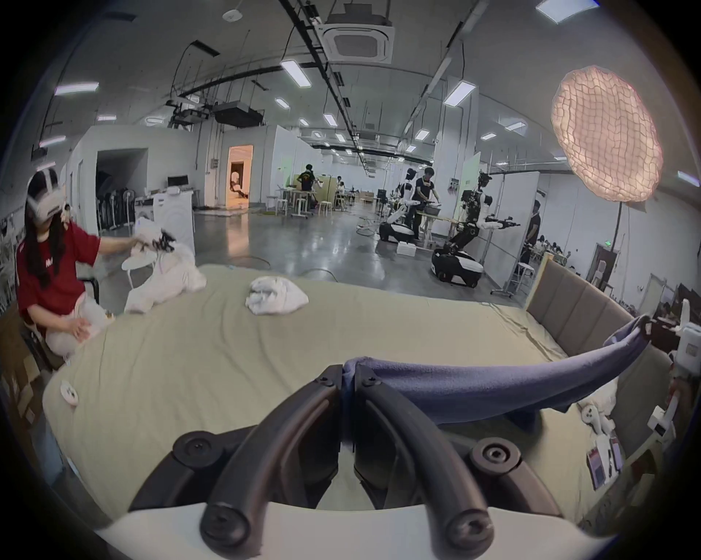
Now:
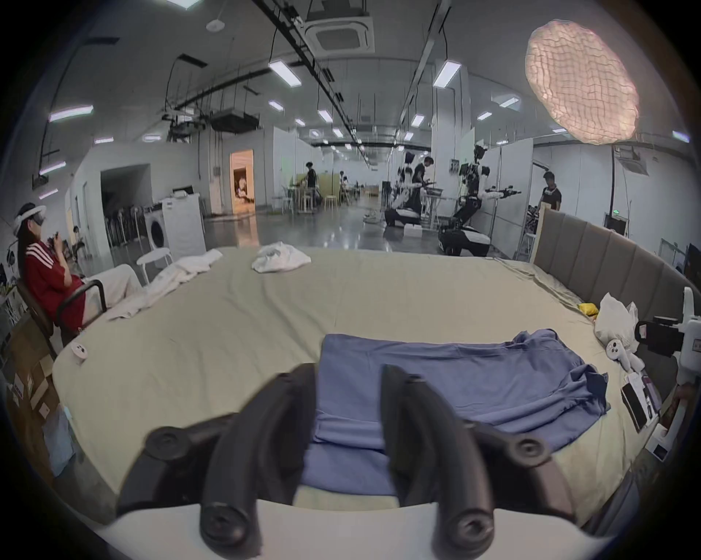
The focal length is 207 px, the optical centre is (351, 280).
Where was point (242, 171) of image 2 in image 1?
[240, 164]
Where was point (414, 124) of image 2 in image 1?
[418, 137]
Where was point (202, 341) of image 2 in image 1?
[201, 405]
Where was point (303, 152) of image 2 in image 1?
[303, 152]
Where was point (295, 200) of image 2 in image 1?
[290, 201]
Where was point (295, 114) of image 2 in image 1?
[300, 114]
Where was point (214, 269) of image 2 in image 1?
[204, 298]
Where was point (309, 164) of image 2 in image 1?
[308, 167]
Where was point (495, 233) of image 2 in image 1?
[488, 259]
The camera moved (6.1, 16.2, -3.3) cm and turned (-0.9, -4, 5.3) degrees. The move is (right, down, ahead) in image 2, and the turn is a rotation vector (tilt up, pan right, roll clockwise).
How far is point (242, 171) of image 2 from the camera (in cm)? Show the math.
In image 1: (240, 164)
Lens distortion: too large to triangulate
Depth ≈ 580.0 cm
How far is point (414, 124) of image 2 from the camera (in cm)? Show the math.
In image 1: (418, 137)
Lens distortion: too large to triangulate
Depth ≈ 522.3 cm
